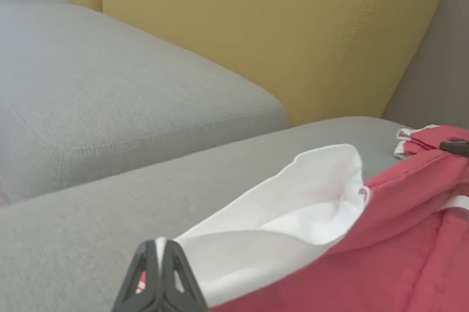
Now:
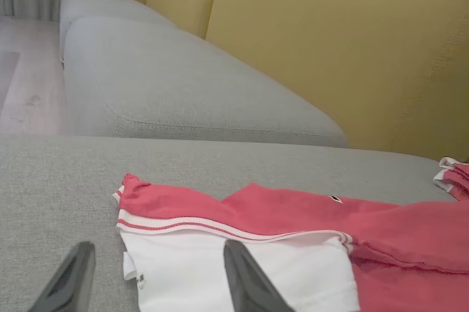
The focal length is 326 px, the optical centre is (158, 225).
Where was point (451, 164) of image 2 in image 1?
[407, 135]
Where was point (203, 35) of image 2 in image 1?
[100, 7]
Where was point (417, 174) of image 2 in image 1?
[379, 149]
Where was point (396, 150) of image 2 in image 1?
[332, 109]
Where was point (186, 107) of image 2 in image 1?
[127, 117]
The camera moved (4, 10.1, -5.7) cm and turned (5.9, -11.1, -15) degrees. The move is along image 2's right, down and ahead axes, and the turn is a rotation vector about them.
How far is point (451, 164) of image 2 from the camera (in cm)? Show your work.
Same point in image 1: (407, 135)
Lens distortion: too large to triangulate
Depth ≈ 41.8 cm
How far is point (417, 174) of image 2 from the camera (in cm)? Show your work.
Same point in image 1: (379, 149)
Lens distortion: too large to triangulate
Depth ≈ 45.2 cm
